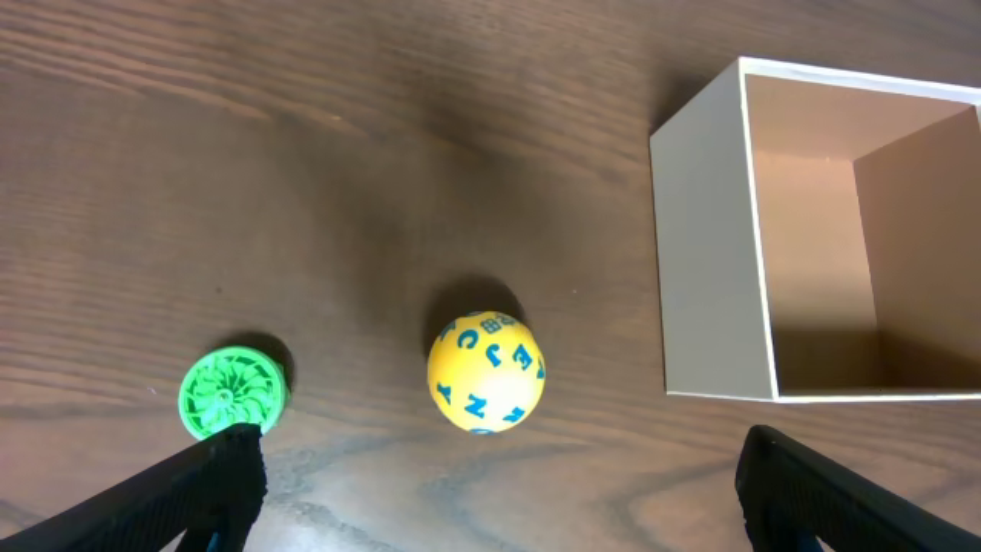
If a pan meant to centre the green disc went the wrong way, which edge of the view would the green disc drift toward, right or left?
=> left
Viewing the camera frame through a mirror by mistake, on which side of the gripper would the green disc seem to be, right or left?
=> right
